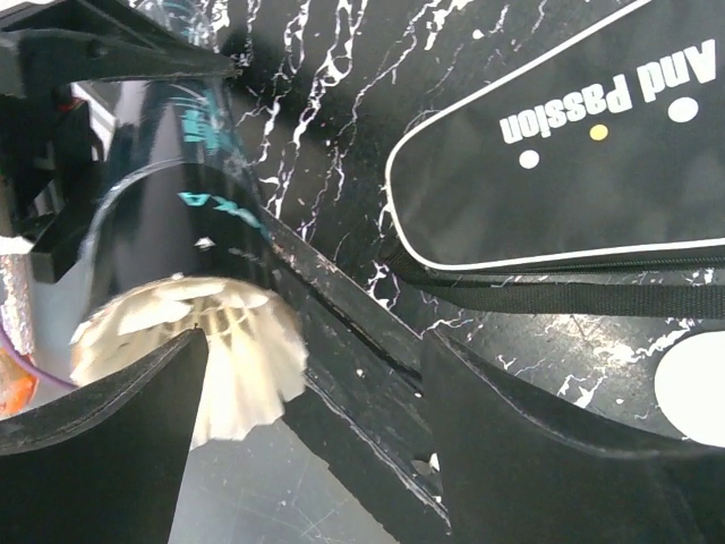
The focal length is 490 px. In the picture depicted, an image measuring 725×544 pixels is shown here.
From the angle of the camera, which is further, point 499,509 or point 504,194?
point 504,194

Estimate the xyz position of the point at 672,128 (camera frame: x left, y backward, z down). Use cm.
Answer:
(-16.2, -27.2, -7.5)

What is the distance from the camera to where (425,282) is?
36.3cm

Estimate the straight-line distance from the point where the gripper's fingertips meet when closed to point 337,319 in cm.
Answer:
26.9

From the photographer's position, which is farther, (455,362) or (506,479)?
(455,362)

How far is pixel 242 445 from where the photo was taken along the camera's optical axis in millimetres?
487

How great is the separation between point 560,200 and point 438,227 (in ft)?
0.245

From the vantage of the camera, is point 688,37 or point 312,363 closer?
point 688,37

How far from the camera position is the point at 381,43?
0.364 metres

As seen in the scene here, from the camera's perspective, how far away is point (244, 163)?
8.25 inches

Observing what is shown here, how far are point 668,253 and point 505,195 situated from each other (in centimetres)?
9.2

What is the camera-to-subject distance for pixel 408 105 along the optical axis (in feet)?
1.176

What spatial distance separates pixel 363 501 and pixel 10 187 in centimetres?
35.1

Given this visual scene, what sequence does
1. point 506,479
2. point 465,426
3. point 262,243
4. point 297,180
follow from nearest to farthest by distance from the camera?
point 506,479, point 465,426, point 262,243, point 297,180

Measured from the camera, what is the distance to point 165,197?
150mm

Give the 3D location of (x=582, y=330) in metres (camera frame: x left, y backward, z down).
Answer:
(-0.136, -0.317, 0.036)

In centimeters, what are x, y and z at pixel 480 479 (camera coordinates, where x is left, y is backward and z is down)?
(-2.3, -9.8, 4.1)

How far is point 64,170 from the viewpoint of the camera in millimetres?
247

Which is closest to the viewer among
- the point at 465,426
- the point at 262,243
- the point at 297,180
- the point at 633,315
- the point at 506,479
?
the point at 506,479

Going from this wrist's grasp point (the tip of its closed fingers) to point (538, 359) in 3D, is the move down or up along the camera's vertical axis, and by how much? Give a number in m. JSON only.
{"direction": "down", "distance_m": 0.036}

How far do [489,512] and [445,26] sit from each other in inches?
12.82

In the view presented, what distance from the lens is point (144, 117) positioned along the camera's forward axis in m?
0.206

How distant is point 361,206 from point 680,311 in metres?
0.216

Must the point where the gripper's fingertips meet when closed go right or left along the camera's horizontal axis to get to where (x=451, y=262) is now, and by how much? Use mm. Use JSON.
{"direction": "right", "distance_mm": 73}

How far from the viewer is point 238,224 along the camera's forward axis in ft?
0.498

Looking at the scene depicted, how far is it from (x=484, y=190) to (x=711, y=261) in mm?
126

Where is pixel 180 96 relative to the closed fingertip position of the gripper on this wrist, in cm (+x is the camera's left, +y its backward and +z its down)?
(7.0, -7.4, -10.3)
